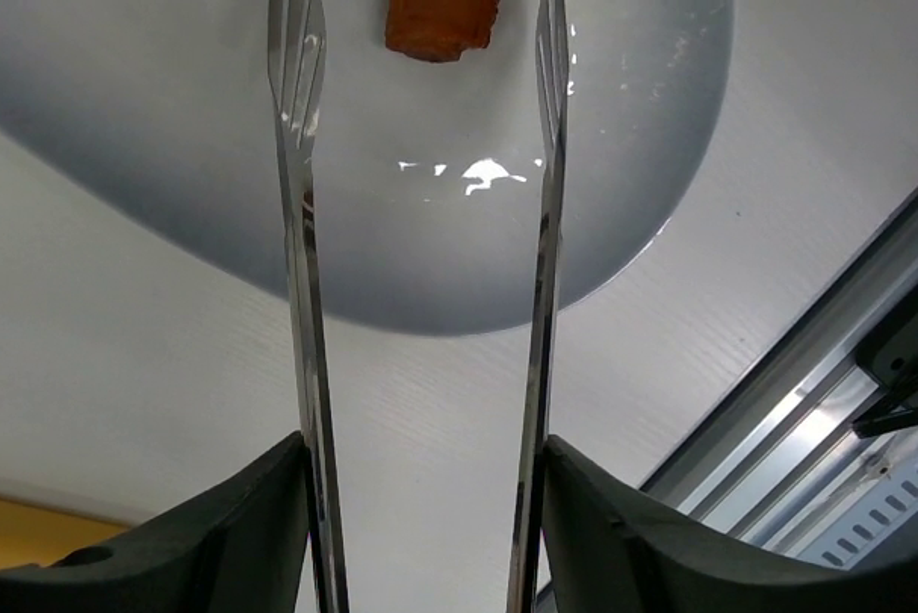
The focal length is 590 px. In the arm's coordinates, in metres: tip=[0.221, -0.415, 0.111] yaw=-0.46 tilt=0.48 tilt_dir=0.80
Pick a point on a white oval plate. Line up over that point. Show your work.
White oval plate: at (139, 97)
Going straight down, the gripper lands at: (393, 320)
Offset right in the image ≈ -0.079 m
Offset up in the image ≈ 0.081 m
Image right, in the arm's axes = (cos(yaw), sin(yaw)) = (cos(-0.46), sin(-0.46)) = (0.896, -0.444)
Image up, in the arm's axes = (-sin(yaw), cos(yaw)) = (0.444, 0.896)
Move = offset right * image right + offset up * image up = -0.079 * (0.896, -0.444) + 0.081 * (0.444, 0.896) = (-0.035, 0.108) m
Goal = tip + move = (0.221, -0.415) + (-0.035, 0.108) = (0.186, -0.307) m
Length of the move = sqrt((-0.035)^2 + 0.108^2) = 0.114 m
Lined up to begin with (within 0.02 m)? 0.114 >= 0.02, so no
